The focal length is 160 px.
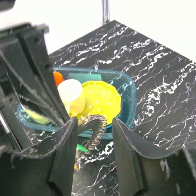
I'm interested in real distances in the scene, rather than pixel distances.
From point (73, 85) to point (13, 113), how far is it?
0.284m

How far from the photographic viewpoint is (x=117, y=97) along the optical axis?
54.6cm

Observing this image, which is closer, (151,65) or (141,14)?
(151,65)

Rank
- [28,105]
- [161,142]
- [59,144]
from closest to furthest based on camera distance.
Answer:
[59,144], [28,105], [161,142]

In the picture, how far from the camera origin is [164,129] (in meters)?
0.511

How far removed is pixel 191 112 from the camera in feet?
1.770

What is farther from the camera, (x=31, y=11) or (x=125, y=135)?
(x=31, y=11)

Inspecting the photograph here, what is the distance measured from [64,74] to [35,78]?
0.423m

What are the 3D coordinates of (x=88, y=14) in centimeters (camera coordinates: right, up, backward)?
(-5.0, 45.1, -86.7)

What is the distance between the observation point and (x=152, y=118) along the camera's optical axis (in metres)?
0.536

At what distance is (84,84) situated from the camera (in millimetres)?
594

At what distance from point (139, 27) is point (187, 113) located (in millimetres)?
505

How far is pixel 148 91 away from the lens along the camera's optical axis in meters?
0.603

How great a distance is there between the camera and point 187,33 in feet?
2.118

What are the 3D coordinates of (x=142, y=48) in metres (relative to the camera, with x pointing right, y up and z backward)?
(0.210, 0.233, -0.753)

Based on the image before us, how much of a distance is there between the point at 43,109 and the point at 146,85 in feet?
1.608

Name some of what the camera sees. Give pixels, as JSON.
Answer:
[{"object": "keyring", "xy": [96, 132]}]

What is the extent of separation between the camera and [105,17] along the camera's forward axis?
0.926m
